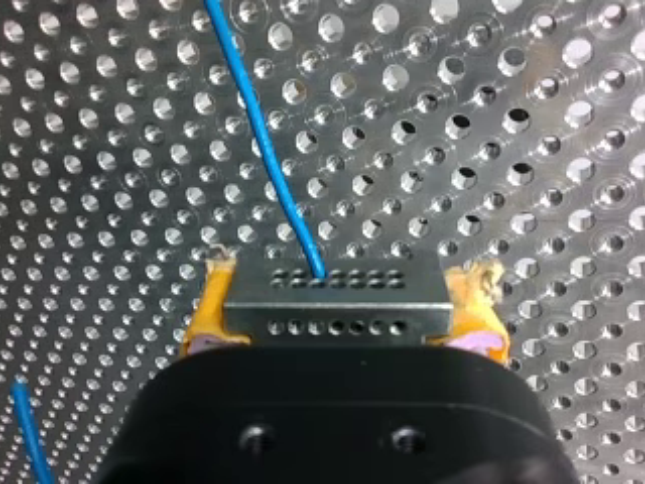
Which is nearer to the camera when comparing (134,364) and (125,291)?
(125,291)

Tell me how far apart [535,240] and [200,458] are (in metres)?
0.189

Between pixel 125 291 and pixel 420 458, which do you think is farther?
pixel 125 291

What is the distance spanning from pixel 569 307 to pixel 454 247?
0.051 meters

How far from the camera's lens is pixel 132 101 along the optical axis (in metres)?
0.259

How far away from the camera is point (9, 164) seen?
306 millimetres

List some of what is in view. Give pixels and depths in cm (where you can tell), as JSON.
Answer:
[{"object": "perforated counter", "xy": [563, 152], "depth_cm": 21.0}, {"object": "metal connector", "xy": [337, 303], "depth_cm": 11.4}, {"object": "blue cable", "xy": [269, 152]}]

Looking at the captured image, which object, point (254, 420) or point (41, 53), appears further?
point (41, 53)

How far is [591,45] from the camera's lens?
0.625 feet

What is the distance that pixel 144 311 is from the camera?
0.327 metres

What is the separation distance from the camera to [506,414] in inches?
2.97

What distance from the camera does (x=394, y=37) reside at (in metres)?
0.210

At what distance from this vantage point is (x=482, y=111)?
0.212 metres

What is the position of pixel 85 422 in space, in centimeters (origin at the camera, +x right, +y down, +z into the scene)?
(-15.7, 12.0, 40.4)

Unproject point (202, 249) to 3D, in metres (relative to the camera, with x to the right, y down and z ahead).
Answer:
(-0.057, 0.003, 0.290)

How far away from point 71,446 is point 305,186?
294mm

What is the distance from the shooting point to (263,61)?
232 mm

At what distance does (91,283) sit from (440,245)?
0.632ft
